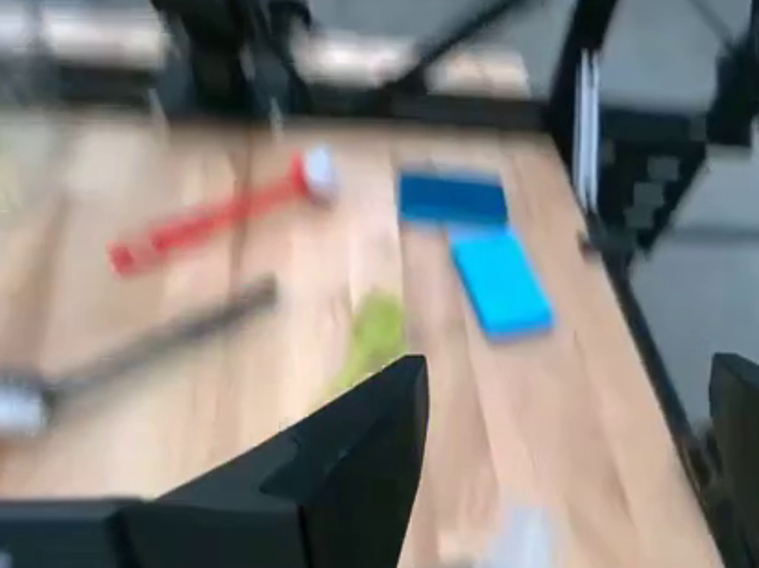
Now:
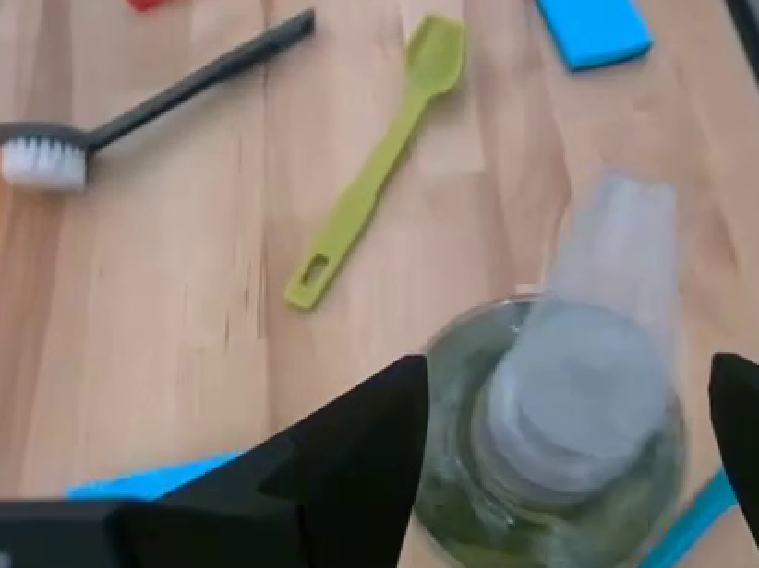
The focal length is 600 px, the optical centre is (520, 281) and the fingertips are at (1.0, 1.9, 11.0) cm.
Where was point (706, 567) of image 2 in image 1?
out of view
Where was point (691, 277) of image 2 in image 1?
[589, 525]
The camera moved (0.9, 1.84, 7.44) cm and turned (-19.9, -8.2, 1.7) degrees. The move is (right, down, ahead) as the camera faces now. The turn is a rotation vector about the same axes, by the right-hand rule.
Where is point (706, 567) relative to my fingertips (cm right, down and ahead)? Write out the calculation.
Same point in image 1: out of view, so can't triangulate
Depth by eye ≈ 29.9 cm
Right of the camera ≈ 9.4 cm
Down from the camera ≈ 14.4 cm
Offset = (right, down, depth) − fingertips = (9.4, 14.4, 29.9) − (1.0, 1.9, 11.0) = (8.4, 12.5, 18.9) cm
Is that point where the fingertips would close? no
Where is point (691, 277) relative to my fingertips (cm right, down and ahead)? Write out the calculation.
Same point in image 1: (589, 525)
Lens distortion: small, but there's too little parallax to triangulate reliably
Depth by eye ≈ 36.0 cm
Right of the camera = (x − centre x) × depth / focal length = (691 − 520) × 36.0 / 600 = 10.3 cm
Down from the camera = (y − centre y) × depth / focal length = (277 − 281) × 36.0 / 600 = -0.2 cm
Offset = (right, down, depth) − fingertips = (10.3, -0.2, 36.0) − (1.0, 1.9, 11.0) = (9.3, -2.1, 25.0) cm
Is that point where the fingertips would close? no
